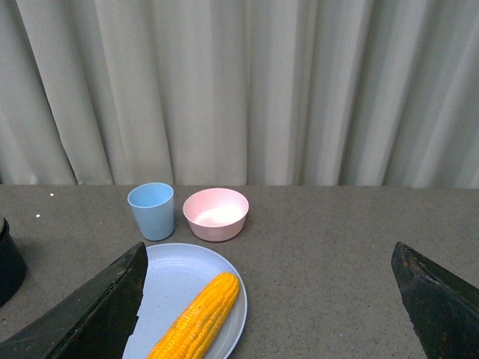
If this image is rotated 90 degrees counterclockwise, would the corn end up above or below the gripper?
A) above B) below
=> B
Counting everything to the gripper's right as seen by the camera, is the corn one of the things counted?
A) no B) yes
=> A
